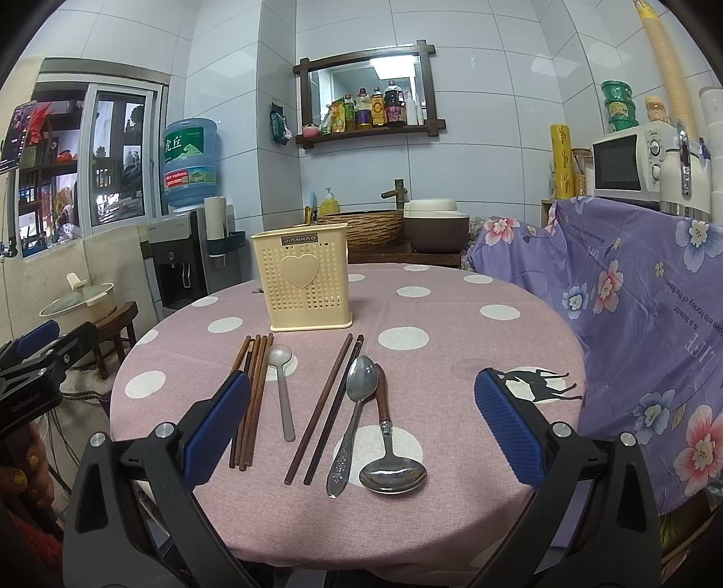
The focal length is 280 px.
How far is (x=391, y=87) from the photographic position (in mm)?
1072

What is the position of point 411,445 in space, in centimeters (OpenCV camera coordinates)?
(4.1, 12.5, 20.0)

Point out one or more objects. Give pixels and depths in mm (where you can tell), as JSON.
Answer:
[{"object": "cream perforated utensil holder", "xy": [304, 281], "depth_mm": 403}, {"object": "steel spoon", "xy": [357, 407], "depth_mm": 246}, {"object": "microwave", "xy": [633, 163]}, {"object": "pale spoon", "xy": [283, 385], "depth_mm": 289}, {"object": "pink dotted round table", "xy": [452, 317], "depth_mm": 433}, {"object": "wooden-handled ladle spoon", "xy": [389, 443], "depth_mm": 203}]

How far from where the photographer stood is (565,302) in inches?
31.12

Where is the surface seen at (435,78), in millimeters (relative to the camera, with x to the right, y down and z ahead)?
(375, -1089, 1078)

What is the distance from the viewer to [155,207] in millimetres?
1024

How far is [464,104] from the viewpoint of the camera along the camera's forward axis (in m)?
1.09

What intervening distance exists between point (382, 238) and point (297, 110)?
3.129 ft

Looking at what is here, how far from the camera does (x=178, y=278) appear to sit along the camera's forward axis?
3.318 ft

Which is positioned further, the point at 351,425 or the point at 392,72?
the point at 392,72

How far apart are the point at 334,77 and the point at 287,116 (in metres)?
0.35

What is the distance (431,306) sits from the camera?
48.6 cm

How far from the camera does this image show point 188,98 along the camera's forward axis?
3.253 ft

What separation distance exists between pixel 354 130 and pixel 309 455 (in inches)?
54.13

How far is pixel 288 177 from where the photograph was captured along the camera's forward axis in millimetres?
1286

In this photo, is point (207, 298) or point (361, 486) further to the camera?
point (207, 298)

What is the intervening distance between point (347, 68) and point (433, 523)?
5.639ft

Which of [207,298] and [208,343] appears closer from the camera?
[208,343]
